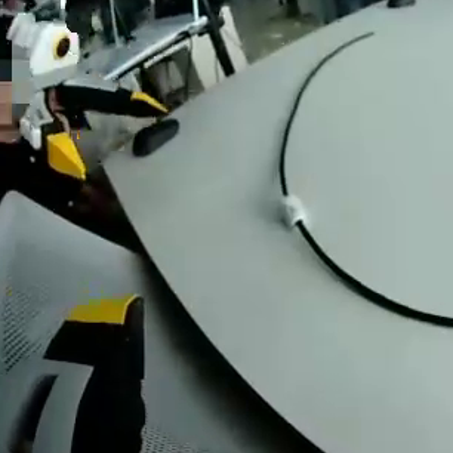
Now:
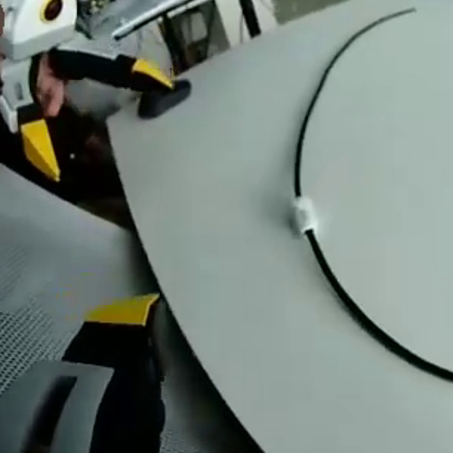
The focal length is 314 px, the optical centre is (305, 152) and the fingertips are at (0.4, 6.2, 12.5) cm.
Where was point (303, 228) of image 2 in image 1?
[293, 220]
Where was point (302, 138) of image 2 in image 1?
[284, 149]
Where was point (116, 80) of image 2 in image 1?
[117, 109]
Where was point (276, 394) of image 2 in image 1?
[290, 369]
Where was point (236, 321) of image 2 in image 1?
[245, 310]
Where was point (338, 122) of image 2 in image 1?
[314, 133]
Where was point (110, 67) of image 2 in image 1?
[111, 98]
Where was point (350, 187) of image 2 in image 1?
[331, 182]
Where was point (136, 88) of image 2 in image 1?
[136, 115]
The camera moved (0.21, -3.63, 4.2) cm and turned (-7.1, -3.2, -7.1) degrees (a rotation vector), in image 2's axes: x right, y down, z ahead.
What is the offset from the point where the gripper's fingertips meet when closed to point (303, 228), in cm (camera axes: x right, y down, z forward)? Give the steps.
In image 1: (293, 220)
Lens distortion: small
With the camera's turn undone = (293, 220) rotated by (7.1, 3.2, 7.1) degrees = (305, 179)
Disparity in y = 179 - 228 = -49 px
Pixels from centre = 179 - 152 = 27 px
Depth = (focal length × move down - pixels from centre × move ahead) / disparity = (314 × (-3.63) - 27 × 4.2) / (-49) = (-1139.82 - 113.4) / (-49) = -1253.22 / (-49) = 25.6 cm
Right of the camera = (x - centre x) × depth / focal length = (303 - 305) × 25.6 / 314 = -0.2 cm
Down from the camera = (y - centre y) × depth / focal length = (228 - 152) × 25.6 / 314 = 6.2 cm
Offset = (right, down, depth) - fingertips = (-0.2, 6.2, 25.6) - (0.4, 6.2, 12.5) = (-0.6, 0.0, 13.1) cm
Would the fingertips close on that exact spot? no
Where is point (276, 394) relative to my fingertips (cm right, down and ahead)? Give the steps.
In image 1: (290, 369)
Lens distortion: too large to triangulate
Estimated depth ≈ 16.4 cm
Right of the camera ≈ -2.0 cm
Down from the camera ≈ 16.3 cm
Offset = (right, down, depth) - fingertips = (-2.0, 16.3, 16.4) - (0.4, 6.2, 12.5) = (-2.4, 10.1, 3.9) cm
Would the fingertips close on that exact spot? no
